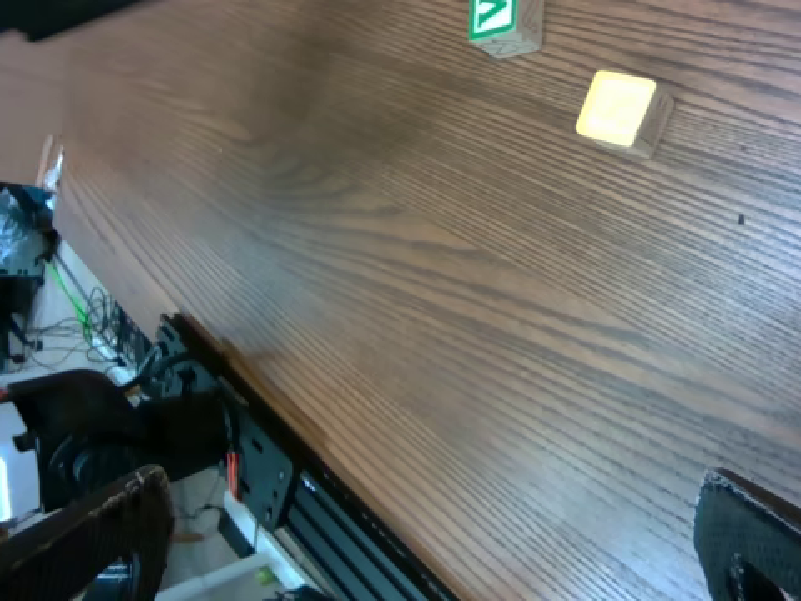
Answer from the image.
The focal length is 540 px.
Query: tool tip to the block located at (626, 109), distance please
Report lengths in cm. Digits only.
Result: 21
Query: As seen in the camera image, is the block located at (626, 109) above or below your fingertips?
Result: above
